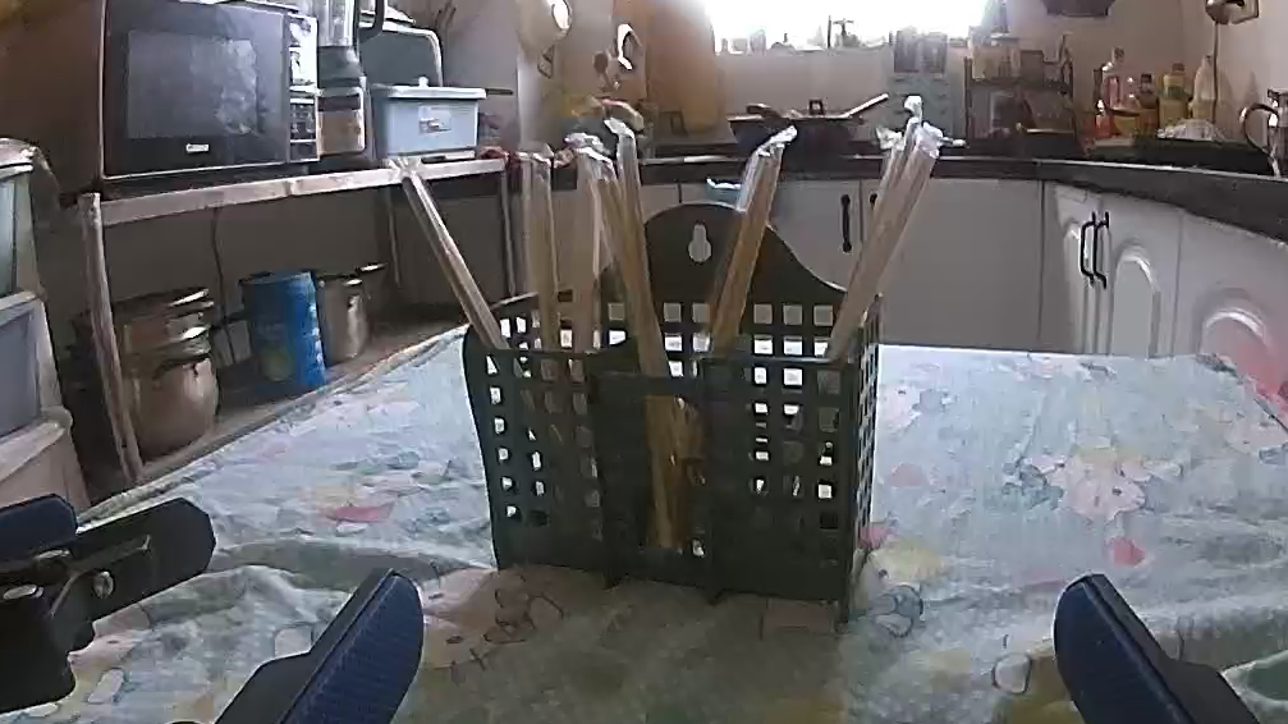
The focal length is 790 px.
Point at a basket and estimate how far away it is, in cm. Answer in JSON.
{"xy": [778, 491], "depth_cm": 31.3}
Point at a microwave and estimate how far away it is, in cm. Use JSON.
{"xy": [131, 87], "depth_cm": 76.0}
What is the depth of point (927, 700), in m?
0.252
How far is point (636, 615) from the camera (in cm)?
31.5
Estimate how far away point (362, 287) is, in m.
1.367
